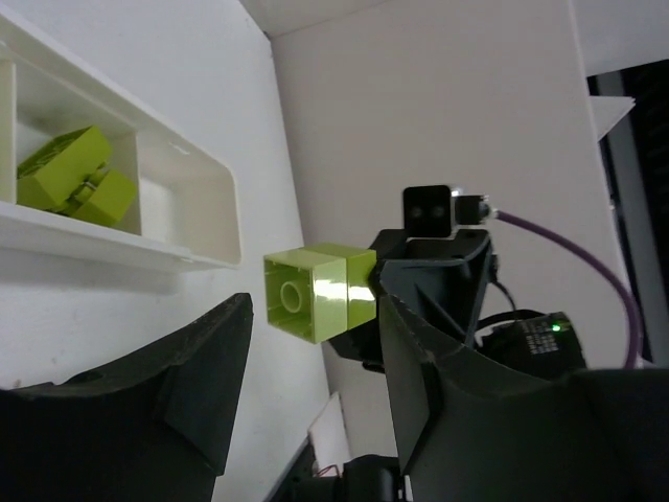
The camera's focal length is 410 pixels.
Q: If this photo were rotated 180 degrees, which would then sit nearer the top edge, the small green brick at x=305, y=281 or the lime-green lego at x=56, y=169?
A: the small green brick
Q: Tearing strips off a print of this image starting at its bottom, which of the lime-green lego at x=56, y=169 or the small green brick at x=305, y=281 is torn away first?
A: the small green brick
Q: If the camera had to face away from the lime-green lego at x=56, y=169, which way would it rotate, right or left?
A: right
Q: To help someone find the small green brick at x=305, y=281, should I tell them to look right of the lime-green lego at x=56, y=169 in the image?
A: yes
